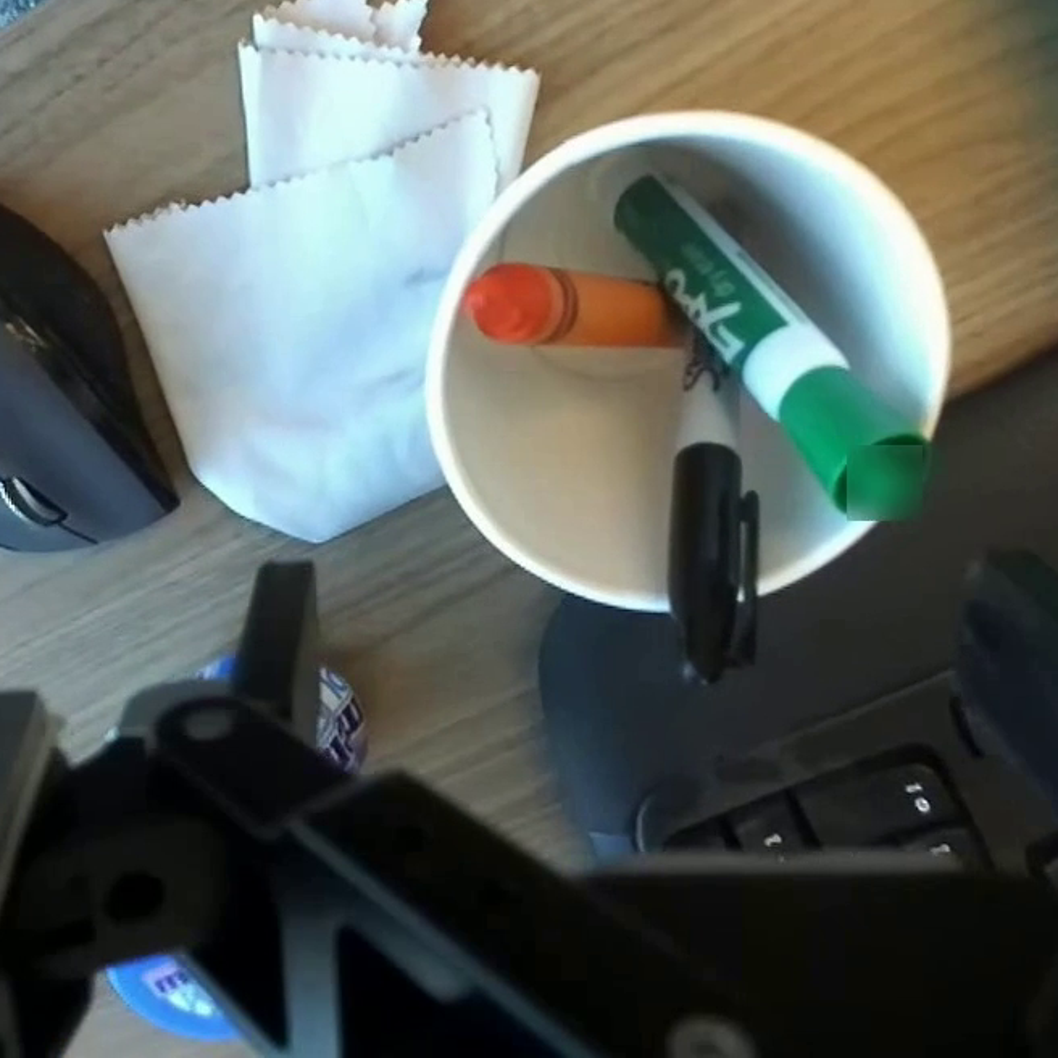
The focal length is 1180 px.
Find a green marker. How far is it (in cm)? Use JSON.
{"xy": [858, 442], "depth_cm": 19.9}
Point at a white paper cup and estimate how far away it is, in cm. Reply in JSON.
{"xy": [550, 415], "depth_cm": 26.9}
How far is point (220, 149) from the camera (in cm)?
30.3
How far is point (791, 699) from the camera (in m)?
0.313
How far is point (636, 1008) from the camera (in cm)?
7.2
